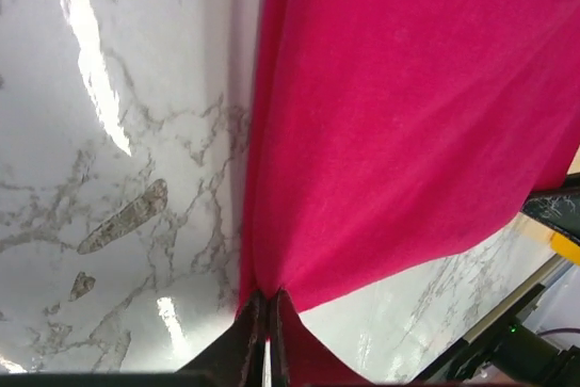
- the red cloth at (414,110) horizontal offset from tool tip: Right by 0.052 m
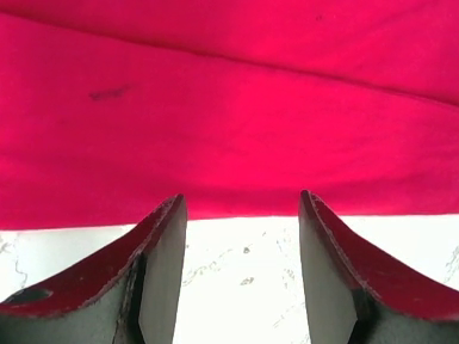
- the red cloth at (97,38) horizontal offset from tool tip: Left by 0.070 m
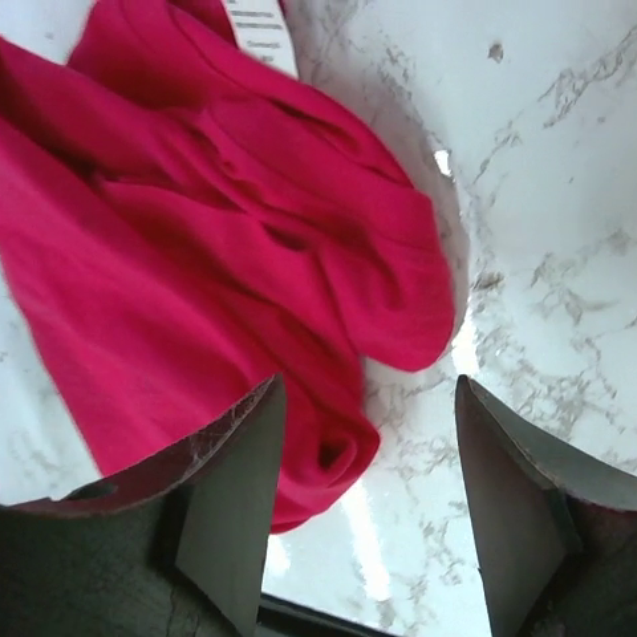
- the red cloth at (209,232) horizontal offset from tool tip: Left by 0.065 m
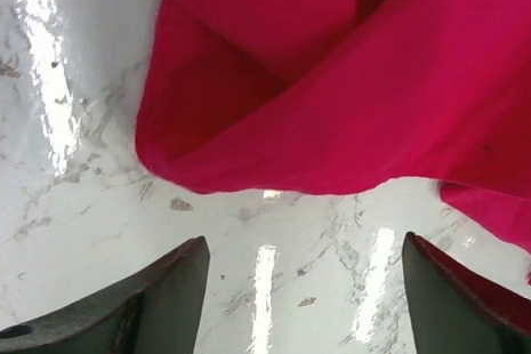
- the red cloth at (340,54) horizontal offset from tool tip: Right by 0.013 m
